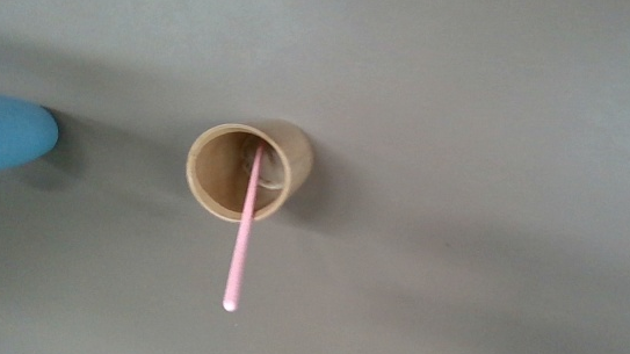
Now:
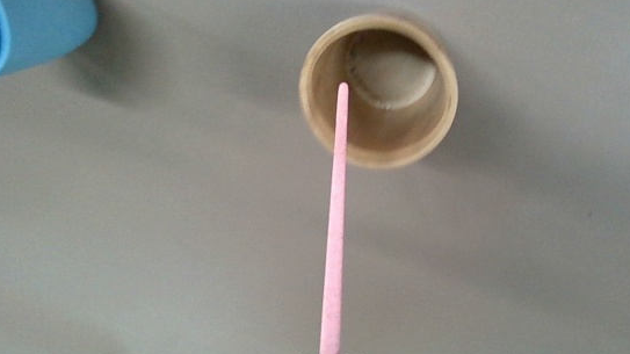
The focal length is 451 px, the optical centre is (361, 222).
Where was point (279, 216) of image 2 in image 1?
[200, 276]
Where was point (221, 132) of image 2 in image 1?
[151, 211]
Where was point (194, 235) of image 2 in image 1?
[132, 298]
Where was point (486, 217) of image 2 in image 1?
[364, 261]
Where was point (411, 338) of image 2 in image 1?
out of view
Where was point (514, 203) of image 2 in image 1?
[383, 248]
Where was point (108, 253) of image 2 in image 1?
[60, 323]
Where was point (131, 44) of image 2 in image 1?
[82, 151]
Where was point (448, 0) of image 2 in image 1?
[306, 104]
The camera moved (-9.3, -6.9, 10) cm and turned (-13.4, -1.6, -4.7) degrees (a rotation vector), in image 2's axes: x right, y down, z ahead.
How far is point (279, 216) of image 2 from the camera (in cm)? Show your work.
In image 1: (200, 276)
Lens distortion: small
Corrected for the turn = (200, 276) rotated by (13.4, 1.6, 4.7) degrees = (214, 157)
Disparity in x = 214 − 279 = -65 px
Pixels from centre = 214 − 361 = -147 px
Depth = (focal length × move right − pixels from centre × move ahead) ÷ disparity = (451 × (-9.3) − (-147) × 10) ÷ (-65) = (-4194.3 − (-1470)) ÷ (-65) = -2724.3 ÷ (-65) = 41.9 cm
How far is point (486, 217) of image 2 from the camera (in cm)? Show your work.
In image 1: (364, 261)
Lens distortion: small
Corrected for the turn = (364, 261) rotated by (13.4, 1.6, 4.7) degrees = (378, 156)
Disparity in x = 378 − 486 = -108 px
Pixels from centre = 378 − 361 = 17 px
Depth = (focal length × move right − pixels from centre × move ahead) ÷ disparity = (451 × (-9.3) − 17 × 10) ÷ (-108) = (-4194.3 − 170) ÷ (-108) = -4364.3 ÷ (-108) = 40.4 cm
